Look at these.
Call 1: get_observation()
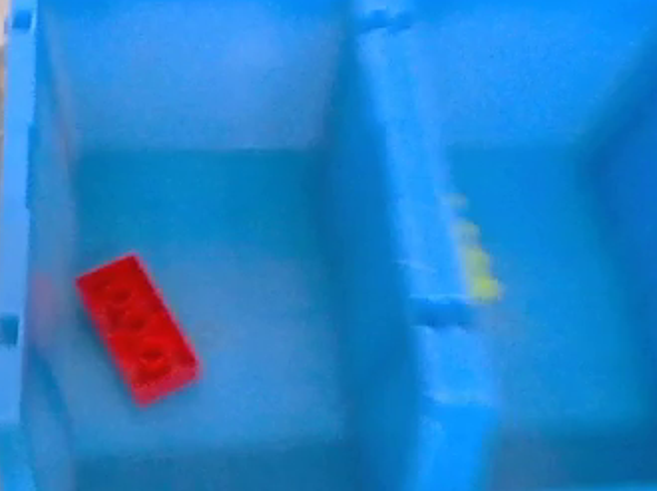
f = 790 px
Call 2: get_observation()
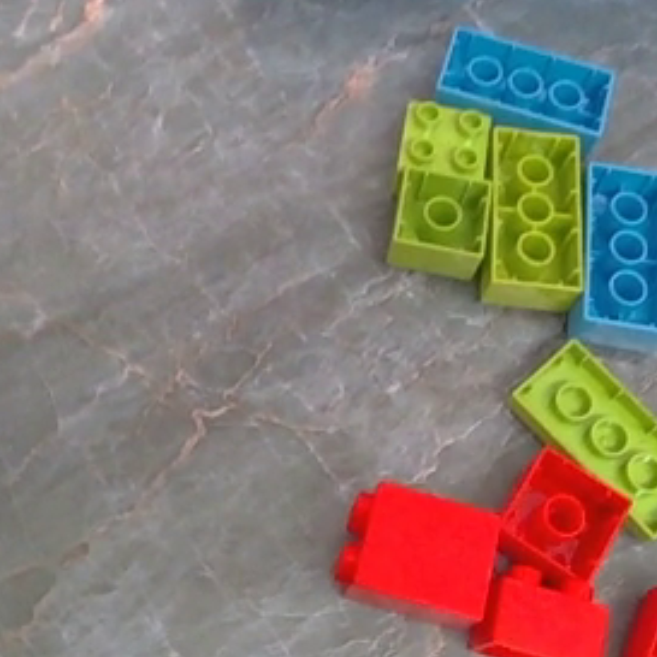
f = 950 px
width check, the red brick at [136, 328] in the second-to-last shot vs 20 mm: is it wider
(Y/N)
Y
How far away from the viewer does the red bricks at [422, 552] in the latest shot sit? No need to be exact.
It's about 274 mm away.
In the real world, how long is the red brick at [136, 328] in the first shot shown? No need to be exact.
I'd put the red brick at [136, 328] in the first shot shown at 67 mm.
